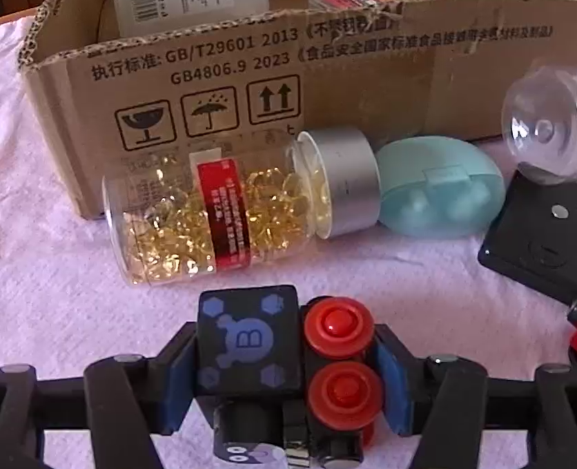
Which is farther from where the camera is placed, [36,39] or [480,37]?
[480,37]

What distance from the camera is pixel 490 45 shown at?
0.625ft

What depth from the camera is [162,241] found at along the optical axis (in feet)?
0.57

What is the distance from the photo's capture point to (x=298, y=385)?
0.409ft

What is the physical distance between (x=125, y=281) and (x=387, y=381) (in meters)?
0.11

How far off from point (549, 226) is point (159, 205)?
0.15 m

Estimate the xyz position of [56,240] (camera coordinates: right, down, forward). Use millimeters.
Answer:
(-96, 3, 198)

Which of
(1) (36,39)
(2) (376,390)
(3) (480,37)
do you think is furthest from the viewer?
(3) (480,37)

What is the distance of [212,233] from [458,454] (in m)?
0.11

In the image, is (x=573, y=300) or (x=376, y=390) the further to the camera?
(x=573, y=300)

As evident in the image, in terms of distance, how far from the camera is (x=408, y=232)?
0.19 metres

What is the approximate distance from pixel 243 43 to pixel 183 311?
9.4 centimetres

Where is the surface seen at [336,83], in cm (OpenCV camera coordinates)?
(1.8, -5.6, 18.6)

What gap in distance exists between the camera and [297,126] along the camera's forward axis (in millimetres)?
197

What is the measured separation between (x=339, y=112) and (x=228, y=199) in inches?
2.59

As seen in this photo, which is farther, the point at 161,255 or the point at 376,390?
the point at 161,255

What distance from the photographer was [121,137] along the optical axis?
0.18 m

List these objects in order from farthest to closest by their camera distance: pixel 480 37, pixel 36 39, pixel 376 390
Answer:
pixel 480 37 → pixel 36 39 → pixel 376 390

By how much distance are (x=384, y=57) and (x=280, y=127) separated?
0.158 ft

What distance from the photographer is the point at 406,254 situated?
0.632 feet

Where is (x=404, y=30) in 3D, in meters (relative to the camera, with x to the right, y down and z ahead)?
(0.043, -0.075, 0.176)

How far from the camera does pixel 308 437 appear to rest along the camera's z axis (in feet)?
0.40

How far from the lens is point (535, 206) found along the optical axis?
0.20 meters
